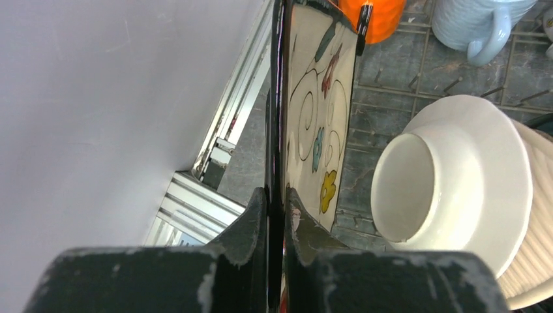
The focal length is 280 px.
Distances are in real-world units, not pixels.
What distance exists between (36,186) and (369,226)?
0.418 m

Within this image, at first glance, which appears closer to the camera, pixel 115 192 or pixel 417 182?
pixel 417 182

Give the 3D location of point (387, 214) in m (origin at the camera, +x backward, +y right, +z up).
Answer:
(-0.309, 0.117, -0.062)

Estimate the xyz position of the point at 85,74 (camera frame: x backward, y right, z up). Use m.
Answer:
(-0.281, -0.197, 0.084)

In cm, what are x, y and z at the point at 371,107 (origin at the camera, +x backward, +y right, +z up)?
(-44.2, 14.2, 7.8)

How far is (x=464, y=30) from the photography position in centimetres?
33.9

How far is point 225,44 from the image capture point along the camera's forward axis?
478mm

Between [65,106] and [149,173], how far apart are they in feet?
0.604

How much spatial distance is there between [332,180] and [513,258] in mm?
143

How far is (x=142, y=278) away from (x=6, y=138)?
30.7 centimetres

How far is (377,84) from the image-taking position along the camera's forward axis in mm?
442

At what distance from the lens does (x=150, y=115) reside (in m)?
0.391

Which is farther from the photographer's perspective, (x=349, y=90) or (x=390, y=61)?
(x=390, y=61)

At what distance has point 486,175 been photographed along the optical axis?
221mm

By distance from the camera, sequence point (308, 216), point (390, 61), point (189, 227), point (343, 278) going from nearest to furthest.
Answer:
point (343, 278), point (308, 216), point (390, 61), point (189, 227)

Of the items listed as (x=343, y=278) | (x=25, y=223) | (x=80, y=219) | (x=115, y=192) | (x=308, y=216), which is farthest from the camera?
(x=115, y=192)

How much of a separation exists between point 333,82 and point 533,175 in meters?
0.168

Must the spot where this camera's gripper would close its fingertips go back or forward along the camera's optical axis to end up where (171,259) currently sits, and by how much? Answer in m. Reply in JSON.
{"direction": "back", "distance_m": 0.116}

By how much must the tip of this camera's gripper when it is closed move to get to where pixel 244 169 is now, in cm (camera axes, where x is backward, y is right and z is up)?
(-33.5, -6.0, -0.1)

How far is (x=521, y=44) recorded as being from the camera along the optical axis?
1.318 feet

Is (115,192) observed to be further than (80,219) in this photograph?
Yes

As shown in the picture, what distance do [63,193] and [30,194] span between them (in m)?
0.034

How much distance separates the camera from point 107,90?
12.28 inches

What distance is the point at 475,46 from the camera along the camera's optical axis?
344 mm

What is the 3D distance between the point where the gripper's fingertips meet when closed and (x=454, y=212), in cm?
16.7

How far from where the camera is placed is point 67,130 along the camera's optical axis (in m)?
0.289

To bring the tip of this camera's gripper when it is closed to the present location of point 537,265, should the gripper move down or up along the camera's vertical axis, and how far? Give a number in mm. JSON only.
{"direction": "down", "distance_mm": 60}
